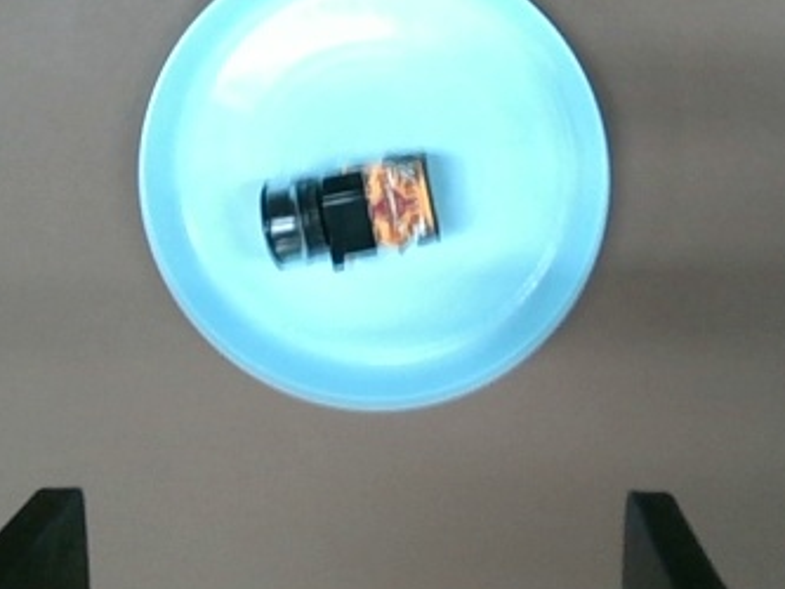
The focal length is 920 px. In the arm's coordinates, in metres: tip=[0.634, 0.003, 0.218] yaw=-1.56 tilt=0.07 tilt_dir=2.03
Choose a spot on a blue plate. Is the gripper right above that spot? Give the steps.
Blue plate: at (350, 55)
Going straight down, the gripper lands at: (423, 284)
Error right in the image ≈ -0.028 m
Error up in the image ≈ 0.094 m
Image right, in the arm's axes = (cos(yaw), sin(yaw)) = (cos(-1.56), sin(-1.56)) = (0.011, -1.000)
Image up, in the arm's axes = (-sin(yaw), cos(yaw)) = (1.000, 0.011)
Move = error right × image right + error up × image up = -0.028 × (0.011, -1.000) + 0.094 × (1.000, 0.011) = (0.094, 0.029) m
Goal = tip + move = (0.634, 0.003) + (0.094, 0.029) = (0.728, 0.032) m
Length of the move = √(0.094² + 0.029²) = 0.098 m
Lined up (within 0.02 m)? 0.098 ≥ 0.02, so no
